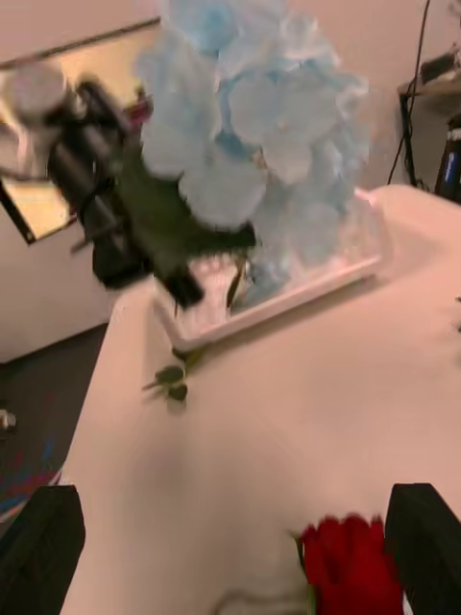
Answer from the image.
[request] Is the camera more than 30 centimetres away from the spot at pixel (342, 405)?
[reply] yes
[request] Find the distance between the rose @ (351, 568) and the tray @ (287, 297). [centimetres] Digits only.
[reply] 37.5
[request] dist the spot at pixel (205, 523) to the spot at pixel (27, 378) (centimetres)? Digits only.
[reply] 243.2
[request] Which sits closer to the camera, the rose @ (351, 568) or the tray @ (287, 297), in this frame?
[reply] rose
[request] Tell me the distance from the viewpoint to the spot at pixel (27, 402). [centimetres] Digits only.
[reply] 218.8
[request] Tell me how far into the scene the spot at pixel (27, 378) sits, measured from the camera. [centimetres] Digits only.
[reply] 242.9
